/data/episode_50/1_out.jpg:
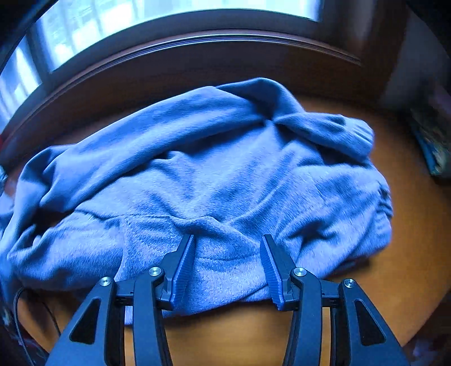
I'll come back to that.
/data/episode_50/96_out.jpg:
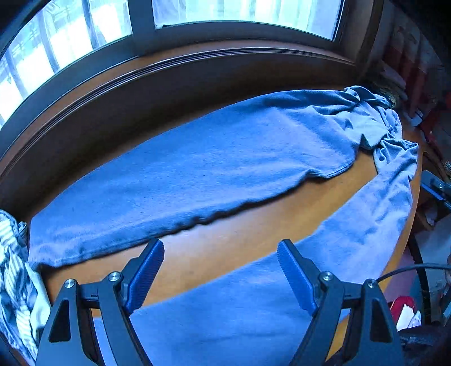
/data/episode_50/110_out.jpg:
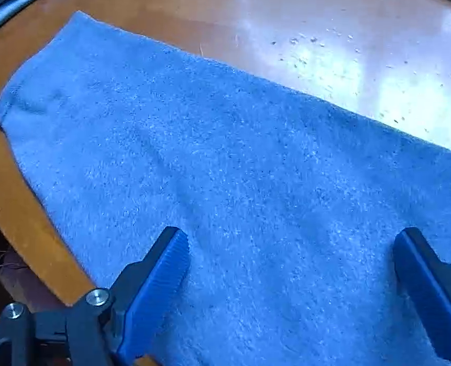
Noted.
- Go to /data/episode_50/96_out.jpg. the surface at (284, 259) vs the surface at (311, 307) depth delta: 0.042 m.
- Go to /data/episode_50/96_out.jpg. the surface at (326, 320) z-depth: 0.042 m.
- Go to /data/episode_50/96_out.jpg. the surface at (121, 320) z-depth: 0.041 m.
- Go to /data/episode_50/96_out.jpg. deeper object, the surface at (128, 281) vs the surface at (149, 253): The surface at (149, 253).
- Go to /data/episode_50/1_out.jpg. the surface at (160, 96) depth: 0.248 m.
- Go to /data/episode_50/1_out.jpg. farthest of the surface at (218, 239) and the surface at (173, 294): The surface at (218, 239).
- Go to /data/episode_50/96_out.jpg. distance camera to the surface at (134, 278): 0.068 m.
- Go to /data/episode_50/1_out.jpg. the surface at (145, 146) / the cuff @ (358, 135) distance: 0.192 m.
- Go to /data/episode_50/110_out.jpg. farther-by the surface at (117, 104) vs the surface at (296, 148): 0.034 m.
